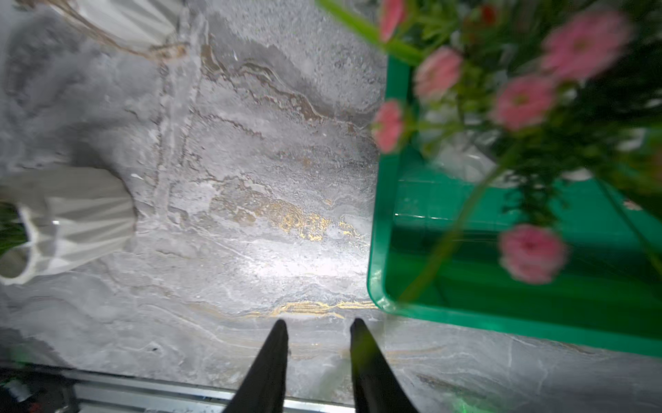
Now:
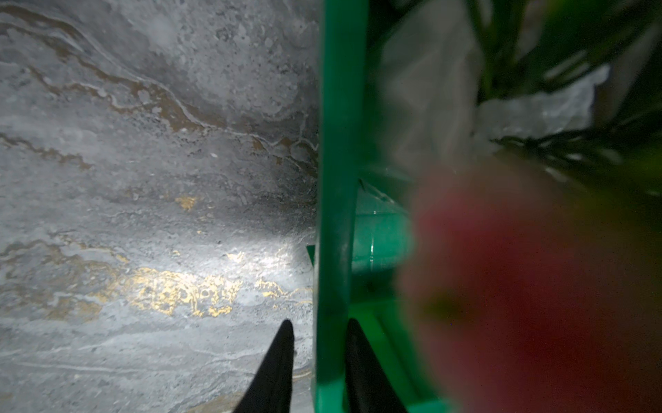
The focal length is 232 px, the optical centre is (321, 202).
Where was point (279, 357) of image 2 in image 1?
on the gripper
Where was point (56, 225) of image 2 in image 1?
[244, 169]
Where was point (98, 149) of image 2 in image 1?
[268, 129]
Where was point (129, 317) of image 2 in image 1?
[266, 229]
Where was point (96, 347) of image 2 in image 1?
[248, 243]
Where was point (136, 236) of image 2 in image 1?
[278, 179]
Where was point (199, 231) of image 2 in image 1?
[310, 181]
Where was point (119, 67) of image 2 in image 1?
[285, 86]
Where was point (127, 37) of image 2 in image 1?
[291, 71]
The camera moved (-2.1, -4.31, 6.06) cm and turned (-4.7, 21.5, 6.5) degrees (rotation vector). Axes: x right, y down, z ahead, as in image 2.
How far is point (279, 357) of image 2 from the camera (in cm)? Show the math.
Match in image 1: it moves with the camera, so can't triangulate
Estimated depth ≈ 7.2 cm
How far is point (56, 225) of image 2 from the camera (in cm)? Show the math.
Match in image 1: (244, 169)
Lens distortion: small
Without the rotation = (244, 169) rotated by (4.7, -21.5, -6.5) degrees = (119, 156)
Shift in y = 156 - 225 = -69 px
Pixels from centre = 156 - 202 = -46 px
Depth = (focal length * move down - pixels from centre * move ahead) / shift = (232 * (-4.31) - (-46) * 6.06) / (-69) = (-999.92 - (-278.76)) / (-69) = -721.16 / (-69) = 10.5 cm
